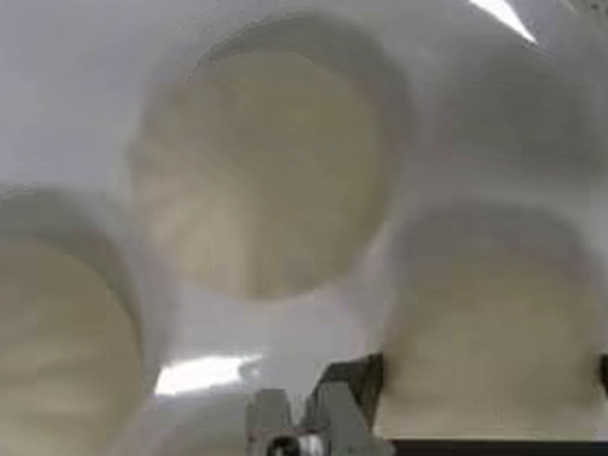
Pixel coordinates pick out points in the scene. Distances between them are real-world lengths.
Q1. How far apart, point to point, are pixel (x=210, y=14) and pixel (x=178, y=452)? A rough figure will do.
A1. A string stretched from pixel (x=210, y=14) to pixel (x=178, y=452) would measure 16 cm.

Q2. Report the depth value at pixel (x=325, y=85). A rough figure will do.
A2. Pixel (x=325, y=85) appears at a camera distance of 23 cm.

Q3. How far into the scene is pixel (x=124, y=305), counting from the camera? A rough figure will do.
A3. Pixel (x=124, y=305) sits 26 cm from the camera.

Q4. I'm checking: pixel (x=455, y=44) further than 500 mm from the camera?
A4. no

